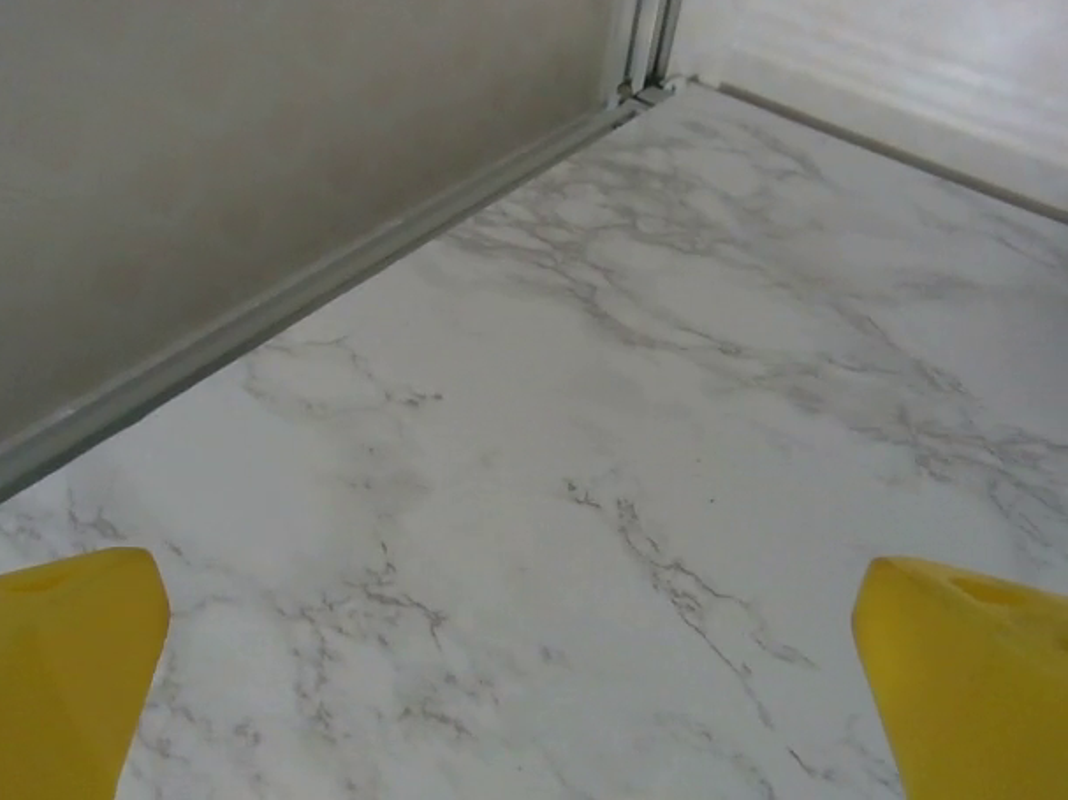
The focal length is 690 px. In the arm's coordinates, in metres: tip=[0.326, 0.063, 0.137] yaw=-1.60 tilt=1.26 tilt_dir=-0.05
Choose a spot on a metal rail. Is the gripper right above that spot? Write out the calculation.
Metal rail: at (296, 299)
Going straight down, the gripper lands at: (479, 791)
Error right in the picture ~ -0.095 m
Error up in the picture ~ 0.207 m
Picture right, in the arm's axes = (cos(yaw), sin(yaw)) = (cos(-1.60), sin(-1.60)) = (-0.029, -1.000)
Picture up, in the arm's axes = (-sin(yaw), cos(yaw)) = (1.000, -0.029)
Move = error right * picture right + error up * picture up = -0.095 * (-0.029, -1.000) + 0.207 * (1.000, -0.029) = (0.210, 0.089) m
Goal = tip + move = (0.326, 0.063) + (0.210, 0.089) = (0.536, 0.152) m
Length of the move = sqrt(0.210**2 + 0.089**2) = 0.228 m
Lined up (within 0.02 m)? 0.228 >= 0.02, so no
